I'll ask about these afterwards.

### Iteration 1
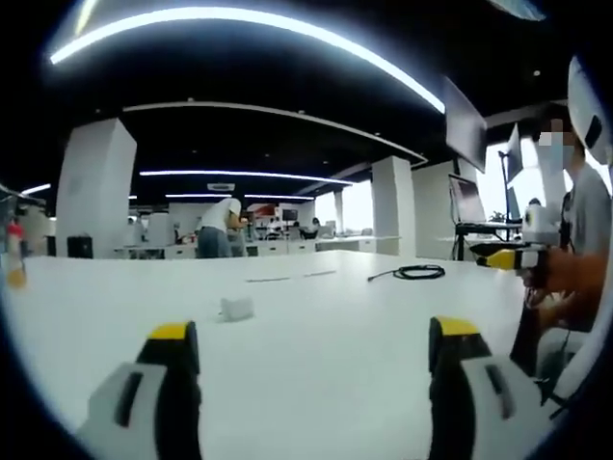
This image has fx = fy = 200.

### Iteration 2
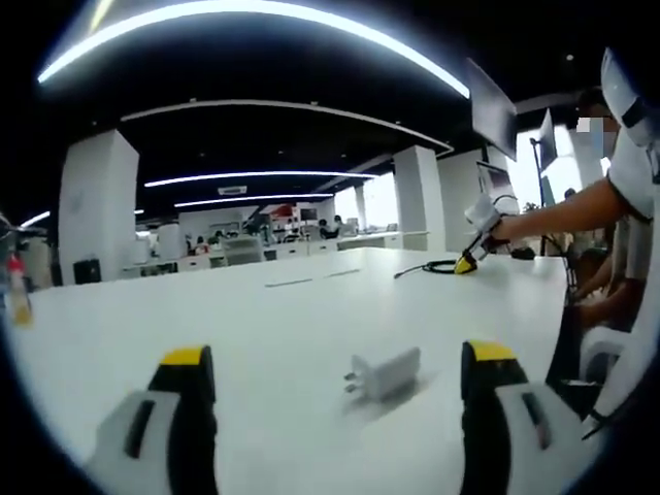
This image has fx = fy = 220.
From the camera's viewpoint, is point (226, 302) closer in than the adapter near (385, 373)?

No.

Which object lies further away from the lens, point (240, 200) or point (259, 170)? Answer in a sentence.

Point (240, 200), it's more distant.

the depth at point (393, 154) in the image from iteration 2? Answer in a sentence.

The camera is 15.7 feet from point (393, 154) in the image from iteration 2.

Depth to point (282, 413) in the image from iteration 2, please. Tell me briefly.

Close to 0.4 feet.

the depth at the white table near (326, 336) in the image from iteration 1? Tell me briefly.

0.8 feet or so.

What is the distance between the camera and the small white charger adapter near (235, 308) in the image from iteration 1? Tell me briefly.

Roughly 1.0 feet.

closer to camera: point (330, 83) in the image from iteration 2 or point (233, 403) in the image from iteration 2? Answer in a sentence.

It's point (233, 403) in the image from iteration 2.

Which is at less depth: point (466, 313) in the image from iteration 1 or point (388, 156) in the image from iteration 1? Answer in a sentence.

Point (466, 313) in the image from iteration 1 is closer.

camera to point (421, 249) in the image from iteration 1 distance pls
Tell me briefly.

15.0 feet.

